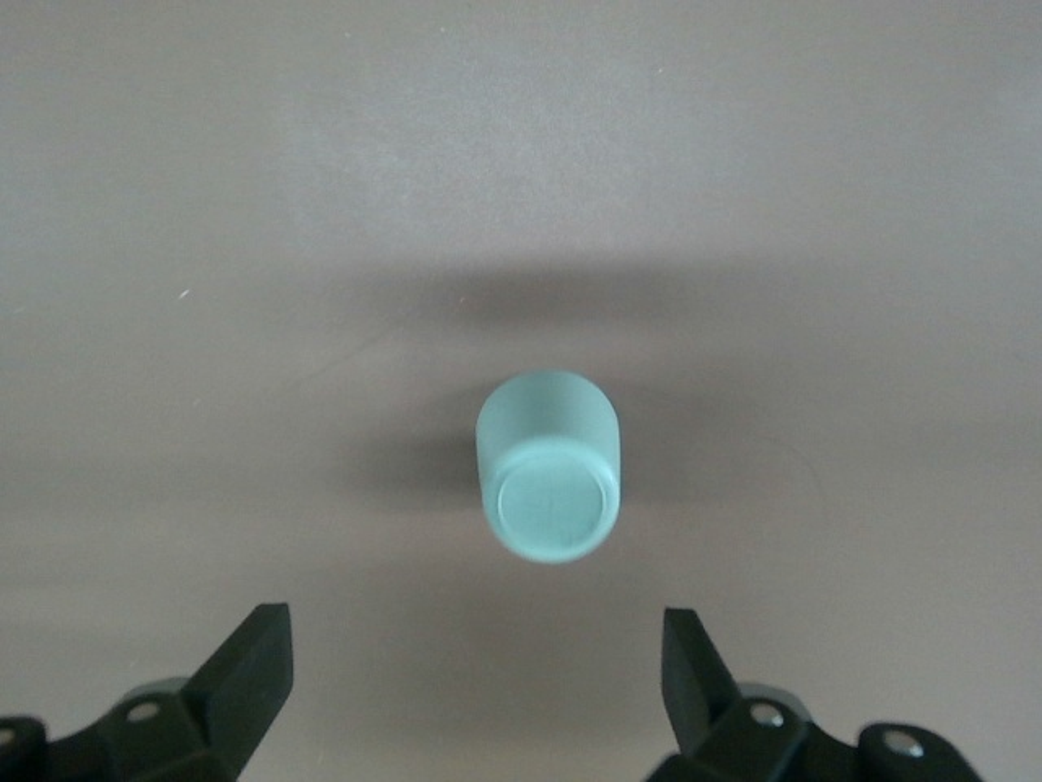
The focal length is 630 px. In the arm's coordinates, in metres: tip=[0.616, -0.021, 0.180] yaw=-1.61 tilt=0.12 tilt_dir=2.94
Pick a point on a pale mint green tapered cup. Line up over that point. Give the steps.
Pale mint green tapered cup: pixel (547, 424)
Spot straight below the gripper: (500, 487)
Offset right in the picture ≈ 0.019 m
Offset up in the picture ≈ 0.021 m
Picture right, in the arm's axes = (cos(yaw), sin(yaw)) = (cos(-1.61), sin(-1.61)) = (-0.039, -0.999)
Picture up, in the arm's axes = (-sin(yaw), cos(yaw)) = (0.999, -0.039)
Move = offset right · picture right + offset up · picture up = 0.019 · (-0.039, -0.999) + 0.021 · (0.999, -0.039) = (0.020, -0.020) m
Target = tip + move = (0.616, -0.021) + (0.020, -0.020) = (0.636, -0.041) m
Distance to move = √(0.020² + (-0.020)²) = 0.028 m
Lined up before the move (within 0.02 m)? 0.028 ≥ 0.02, so no
